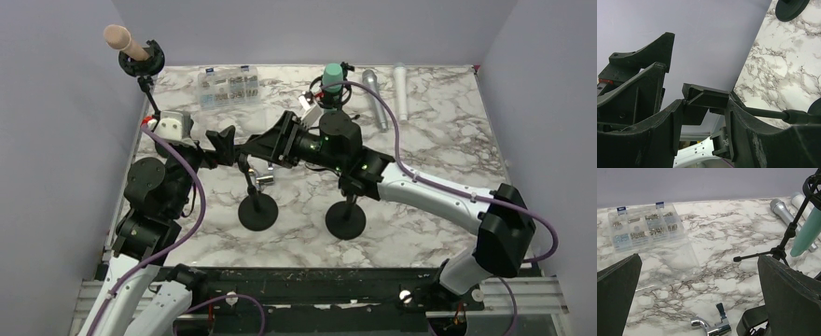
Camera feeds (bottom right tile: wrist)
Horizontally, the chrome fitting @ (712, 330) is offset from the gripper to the right.
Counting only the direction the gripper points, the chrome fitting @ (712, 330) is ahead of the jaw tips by 1.6 inches.
